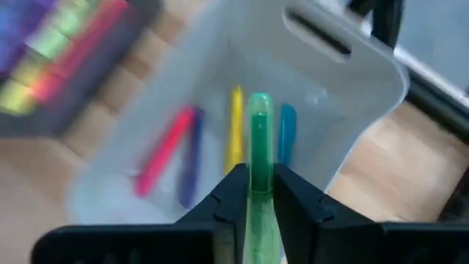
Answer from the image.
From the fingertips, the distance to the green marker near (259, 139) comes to 2 cm.
